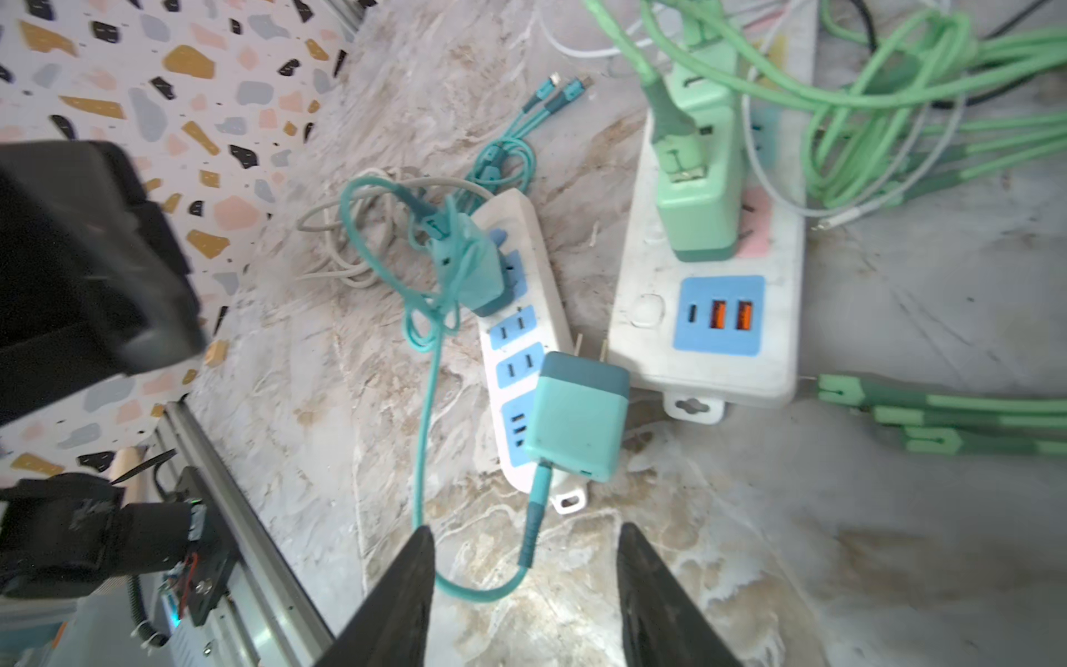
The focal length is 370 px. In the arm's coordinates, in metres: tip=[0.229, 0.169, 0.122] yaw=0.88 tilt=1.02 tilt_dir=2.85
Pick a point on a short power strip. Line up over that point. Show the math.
Short power strip: pixel (524, 332)
Going straight down, the gripper lands at: (650, 535)
Gap right in the picture ≈ -0.052 m
Gap up in the picture ≈ 0.099 m
Picture right, in the arm's axes = (cos(yaw), sin(yaw)) = (cos(0.88), sin(0.88)) = (0.637, 0.771)
Picture up, in the arm's axes = (-sin(yaw), cos(yaw)) = (-0.771, 0.637)
Move = gap right × picture right + gap up × picture up = -0.052 × (0.637, 0.771) + 0.099 × (-0.771, 0.637) = (-0.109, 0.023) m
Target = tip + move = (0.229, 0.169) + (-0.109, 0.023) = (0.120, 0.192) m
Distance to move = √((-0.109)² + 0.023²) = 0.111 m
Lined up to begin with (within 0.02 m)? 0.111 ≥ 0.02, so no
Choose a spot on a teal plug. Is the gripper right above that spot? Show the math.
Teal plug: pixel (583, 387)
Going straight down, the gripper lands at: (650, 535)
Gap right in the picture ≈ -0.008 m
Gap up in the picture ≈ 0.055 m
Picture right, in the arm's axes = (cos(yaw), sin(yaw)) = (cos(0.88), sin(0.88)) = (0.637, 0.771)
Picture up, in the arm's axes = (-sin(yaw), cos(yaw)) = (-0.771, 0.637)
Move = gap right × picture right + gap up × picture up = -0.008 × (0.637, 0.771) + 0.055 × (-0.771, 0.637) = (-0.048, 0.029) m
Target = tip + move = (0.229, 0.169) + (-0.048, 0.029) = (0.181, 0.198) m
Distance to move = √((-0.048)² + 0.029²) = 0.056 m
Lined up (within 0.02 m)? 0.056 ≥ 0.02, so no
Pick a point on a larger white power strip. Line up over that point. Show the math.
Larger white power strip: pixel (706, 320)
Going straight down, the gripper lands at: (650, 535)
Gap right in the picture ≈ 0.044 m
Gap up in the picture ≈ 0.080 m
Picture right, in the arm's axes = (cos(yaw), sin(yaw)) = (cos(0.88), sin(0.88)) = (0.637, 0.771)
Picture up, in the arm's axes = (-sin(yaw), cos(yaw)) = (-0.771, 0.637)
Move = gap right × picture right + gap up × picture up = 0.044 × (0.637, 0.771) + 0.080 × (-0.771, 0.637) = (-0.034, 0.085) m
Target = tip + move = (0.229, 0.169) + (-0.034, 0.085) = (0.195, 0.254) m
Distance to move = √((-0.034)² + 0.085²) = 0.092 m
Lined up to begin with (within 0.02 m)? 0.092 ≥ 0.02, so no
